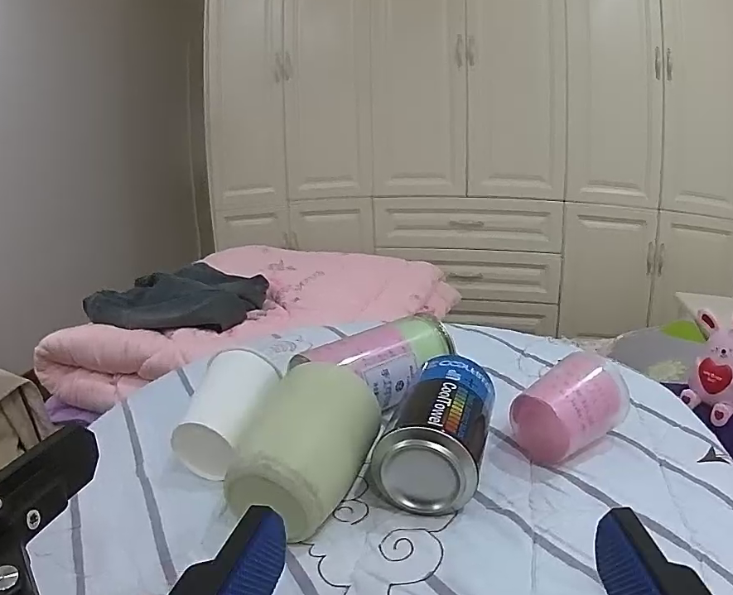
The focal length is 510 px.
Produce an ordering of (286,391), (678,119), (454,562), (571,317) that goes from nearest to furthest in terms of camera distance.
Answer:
(454,562) → (286,391) → (678,119) → (571,317)

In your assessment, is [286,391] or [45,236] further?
[45,236]

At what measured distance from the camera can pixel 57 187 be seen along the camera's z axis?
2.565m

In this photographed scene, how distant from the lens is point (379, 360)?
0.393 meters

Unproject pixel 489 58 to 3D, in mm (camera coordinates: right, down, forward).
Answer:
(451, -981, 1862)

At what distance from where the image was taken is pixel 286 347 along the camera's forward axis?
1.867 feet

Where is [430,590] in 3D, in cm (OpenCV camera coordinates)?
(2.9, 14.6, 22.5)

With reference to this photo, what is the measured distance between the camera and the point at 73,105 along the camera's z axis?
2587mm

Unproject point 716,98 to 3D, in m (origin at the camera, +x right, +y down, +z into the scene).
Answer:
(1.352, -0.882, 1.606)

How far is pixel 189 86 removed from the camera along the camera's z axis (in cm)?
363.2

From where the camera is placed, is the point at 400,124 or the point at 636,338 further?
the point at 400,124

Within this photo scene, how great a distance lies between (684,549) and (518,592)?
10.5 centimetres

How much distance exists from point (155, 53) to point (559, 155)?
2.901m

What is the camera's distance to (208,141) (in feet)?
7.594

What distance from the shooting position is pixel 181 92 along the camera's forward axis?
3.551 m

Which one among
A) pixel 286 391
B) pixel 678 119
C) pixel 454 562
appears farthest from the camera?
pixel 678 119

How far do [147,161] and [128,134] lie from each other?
10.84 inches

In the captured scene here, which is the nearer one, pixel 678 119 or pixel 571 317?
pixel 678 119

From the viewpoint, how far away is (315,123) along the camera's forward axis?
2.146 metres

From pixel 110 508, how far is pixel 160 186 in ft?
11.718

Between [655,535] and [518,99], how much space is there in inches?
76.12

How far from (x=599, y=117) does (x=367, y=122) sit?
941 mm

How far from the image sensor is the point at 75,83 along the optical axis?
8.417 feet
